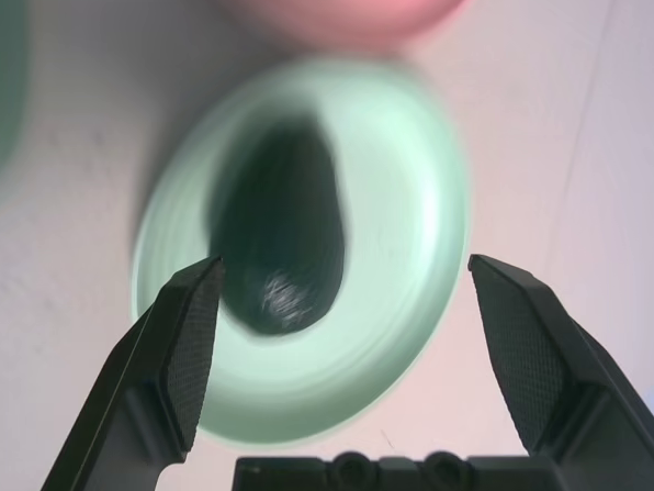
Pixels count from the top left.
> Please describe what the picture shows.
The picture shows a dark green, avocado-shaped object resting in a pale green dish on a light surface, with a pink object partly visible at the top and black gripper fingers in the foreground.
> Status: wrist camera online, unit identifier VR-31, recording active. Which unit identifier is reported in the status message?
VR-31
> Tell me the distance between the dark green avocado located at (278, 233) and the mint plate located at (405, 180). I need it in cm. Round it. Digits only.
9
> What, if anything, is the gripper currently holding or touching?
Nothing; the gripper is open.
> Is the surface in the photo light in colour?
Yes, the surface is light in colour.
